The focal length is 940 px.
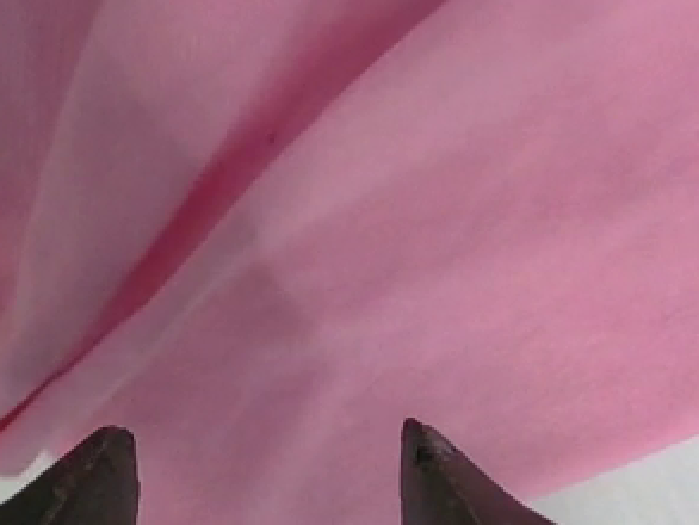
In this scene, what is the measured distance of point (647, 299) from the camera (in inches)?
7.25

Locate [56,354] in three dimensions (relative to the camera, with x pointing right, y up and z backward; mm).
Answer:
(-60, -19, -186)

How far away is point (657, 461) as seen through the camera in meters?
0.199

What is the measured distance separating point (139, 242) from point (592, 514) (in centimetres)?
11.4

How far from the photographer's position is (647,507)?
0.205 m

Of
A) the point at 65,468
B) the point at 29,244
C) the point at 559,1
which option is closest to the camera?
the point at 65,468

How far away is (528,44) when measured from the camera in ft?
0.544

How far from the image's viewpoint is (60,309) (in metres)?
0.184

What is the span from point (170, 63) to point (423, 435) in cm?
8.3

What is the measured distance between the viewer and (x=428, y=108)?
17.1 cm

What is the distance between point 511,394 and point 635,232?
0.136 ft

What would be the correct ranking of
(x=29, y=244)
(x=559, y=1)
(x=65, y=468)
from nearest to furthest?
(x=65, y=468)
(x=559, y=1)
(x=29, y=244)

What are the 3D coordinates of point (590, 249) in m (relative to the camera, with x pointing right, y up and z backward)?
(0.045, 0.002, -0.181)

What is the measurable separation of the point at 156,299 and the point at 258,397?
1.27 inches

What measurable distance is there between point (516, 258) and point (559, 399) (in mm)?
33

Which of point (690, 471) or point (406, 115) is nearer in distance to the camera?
point (406, 115)

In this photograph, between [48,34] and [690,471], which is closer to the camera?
[48,34]

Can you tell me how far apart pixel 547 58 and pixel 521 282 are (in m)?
0.043

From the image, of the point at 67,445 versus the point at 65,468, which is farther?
the point at 67,445

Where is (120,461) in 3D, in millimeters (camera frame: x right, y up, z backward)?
(-32, -28, -127)

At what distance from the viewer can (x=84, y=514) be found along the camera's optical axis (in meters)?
0.104

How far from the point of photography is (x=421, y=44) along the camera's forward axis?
6.56 inches

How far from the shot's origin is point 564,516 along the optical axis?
207 millimetres
